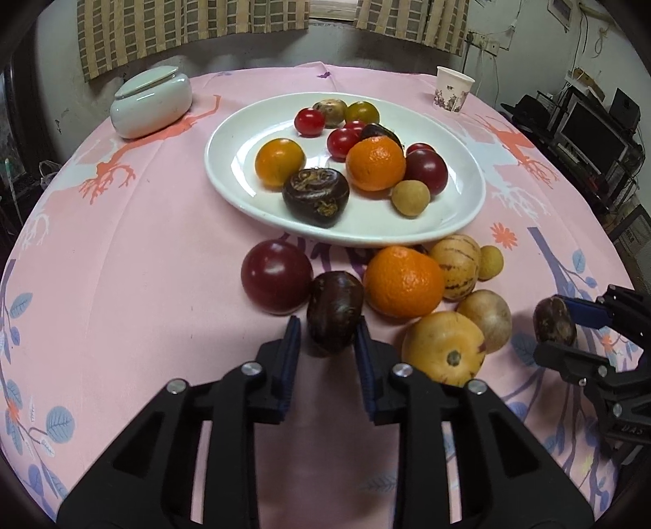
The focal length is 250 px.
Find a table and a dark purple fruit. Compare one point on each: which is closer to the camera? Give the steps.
Table: at (122, 252), depth ≈ 14.8 cm
Dark purple fruit: at (335, 311), depth ≈ 10.9 cm
Compare the depths: 10.9 < 14.8
Closer to the camera: dark purple fruit
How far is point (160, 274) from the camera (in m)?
0.144
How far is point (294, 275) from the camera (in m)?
0.123
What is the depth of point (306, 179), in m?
0.159
